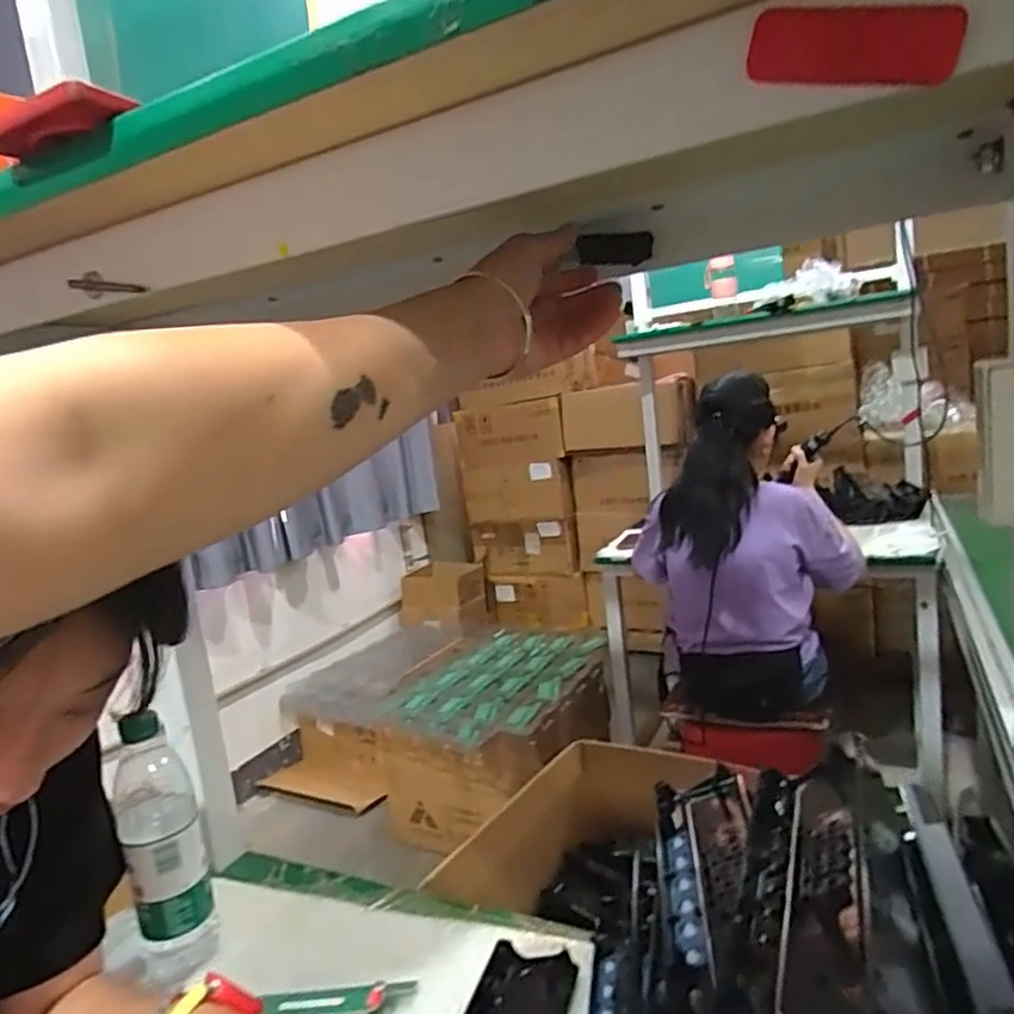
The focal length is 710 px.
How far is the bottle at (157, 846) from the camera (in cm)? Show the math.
Edge pixels: (133, 713), (190, 977)
Real span ≈ 23.9 cm
Span in pixels = √((190 - 133)² + (977 - 713)²) = 270 px
Distance from the camera = focal length × real span / span in pixels = 710 × 23.9 / 270 = 62.8 cm
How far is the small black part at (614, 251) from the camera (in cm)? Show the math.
Edge pixels: (574, 252), (653, 248)
Real span ≈ 5.4 cm
Span in pixels = √((653 - 574)² + (252 - 248)²) = 79 px
Distance from the camera = focal length × real span / span in pixels = 710 × 5.4 / 79 = 48.5 cm
